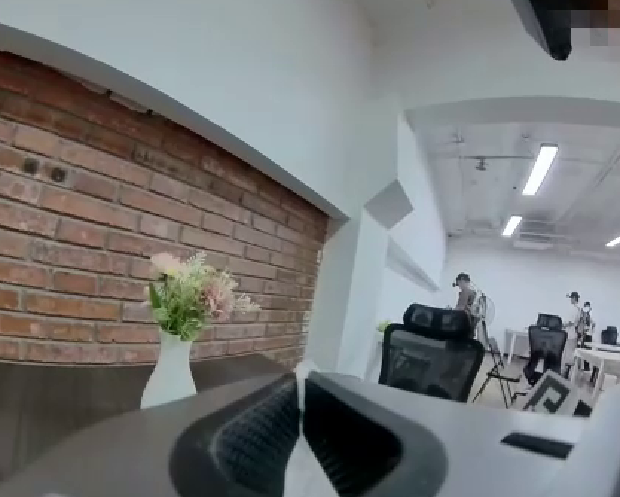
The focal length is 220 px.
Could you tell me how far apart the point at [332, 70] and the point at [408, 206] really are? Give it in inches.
Estimated: 33 inches.
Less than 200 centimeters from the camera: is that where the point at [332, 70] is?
Yep
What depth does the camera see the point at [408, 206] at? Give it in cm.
Approximately 126 centimeters.
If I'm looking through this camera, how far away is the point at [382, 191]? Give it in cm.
Somewhere near 106 centimeters.
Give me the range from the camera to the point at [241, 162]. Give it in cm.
I'd estimate 74 centimeters.
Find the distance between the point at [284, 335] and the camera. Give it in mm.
The camera is 965 millimeters from the point at [284, 335].
